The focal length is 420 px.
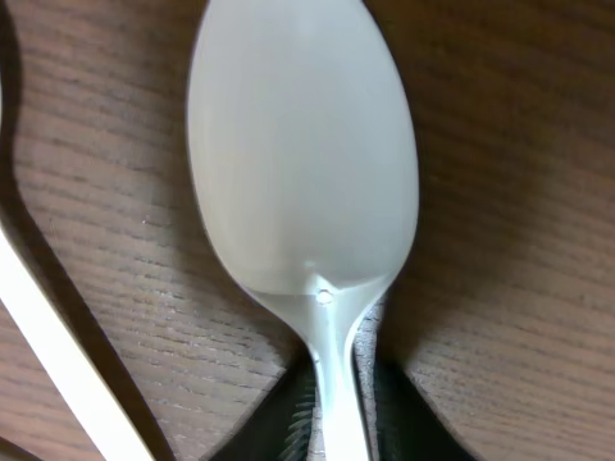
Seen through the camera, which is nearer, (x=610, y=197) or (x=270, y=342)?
(x=610, y=197)

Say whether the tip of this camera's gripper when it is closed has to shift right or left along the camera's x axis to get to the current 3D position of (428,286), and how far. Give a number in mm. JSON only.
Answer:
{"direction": "right", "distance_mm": 18}

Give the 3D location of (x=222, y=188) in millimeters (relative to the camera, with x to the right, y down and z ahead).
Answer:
(-15, -7, 73)

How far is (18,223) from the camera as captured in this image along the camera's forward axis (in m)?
0.083

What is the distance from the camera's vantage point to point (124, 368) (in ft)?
0.325

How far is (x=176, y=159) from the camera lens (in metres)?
0.075

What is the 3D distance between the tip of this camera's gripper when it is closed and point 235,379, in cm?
2.3

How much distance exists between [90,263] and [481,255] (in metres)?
0.077

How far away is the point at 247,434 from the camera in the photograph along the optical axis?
0.061m

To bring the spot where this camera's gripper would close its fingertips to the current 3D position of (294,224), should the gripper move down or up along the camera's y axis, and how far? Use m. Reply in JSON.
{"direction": "up", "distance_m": 0.035}

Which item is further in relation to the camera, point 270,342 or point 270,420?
point 270,342

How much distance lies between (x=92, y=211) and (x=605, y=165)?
0.093 m

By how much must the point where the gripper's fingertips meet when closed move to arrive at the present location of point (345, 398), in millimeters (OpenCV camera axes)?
(3, 5, 2)

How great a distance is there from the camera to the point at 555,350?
88mm

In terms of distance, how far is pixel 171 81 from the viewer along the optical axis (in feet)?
0.224

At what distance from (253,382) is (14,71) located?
0.248ft

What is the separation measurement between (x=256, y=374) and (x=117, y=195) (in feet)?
0.162

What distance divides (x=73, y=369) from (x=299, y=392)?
54 mm

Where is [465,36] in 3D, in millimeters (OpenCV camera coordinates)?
(24, -30, 62)

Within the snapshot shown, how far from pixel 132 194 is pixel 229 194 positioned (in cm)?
1.9

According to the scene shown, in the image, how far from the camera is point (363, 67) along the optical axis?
6.3 centimetres

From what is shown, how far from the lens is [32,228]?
0.083 meters

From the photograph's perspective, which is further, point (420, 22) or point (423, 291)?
point (423, 291)

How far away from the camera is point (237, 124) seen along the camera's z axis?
0.222 ft

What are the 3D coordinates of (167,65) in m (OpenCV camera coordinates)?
(-0.022, -0.026, 0.067)
